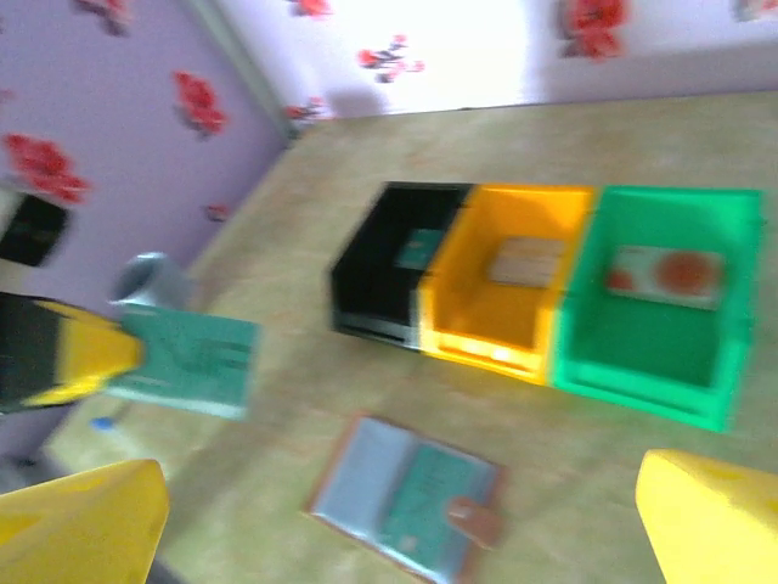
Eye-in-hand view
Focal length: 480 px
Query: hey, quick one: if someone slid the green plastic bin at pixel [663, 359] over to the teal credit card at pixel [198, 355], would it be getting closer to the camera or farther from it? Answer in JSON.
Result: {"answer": "closer"}
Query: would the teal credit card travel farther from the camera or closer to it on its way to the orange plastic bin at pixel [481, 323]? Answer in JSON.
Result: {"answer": "farther"}
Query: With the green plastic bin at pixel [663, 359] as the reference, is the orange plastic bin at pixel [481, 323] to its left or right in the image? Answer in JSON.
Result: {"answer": "left"}
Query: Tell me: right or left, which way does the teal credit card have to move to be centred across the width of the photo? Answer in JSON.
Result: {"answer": "right"}
